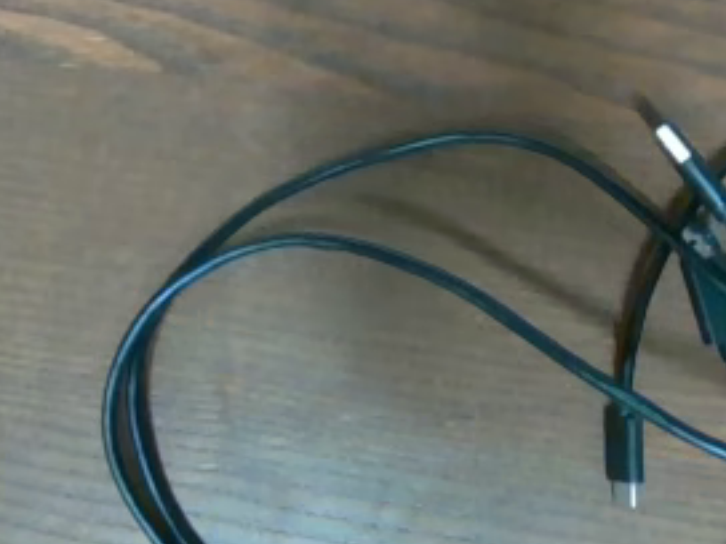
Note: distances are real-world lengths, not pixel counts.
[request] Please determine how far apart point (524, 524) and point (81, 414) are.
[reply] 142 millimetres.
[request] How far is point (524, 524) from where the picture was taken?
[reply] 263 millimetres.
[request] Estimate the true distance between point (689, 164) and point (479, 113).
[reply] 69 millimetres.
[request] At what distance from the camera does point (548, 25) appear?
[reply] 291 millimetres.
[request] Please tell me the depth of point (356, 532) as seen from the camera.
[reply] 264 millimetres.
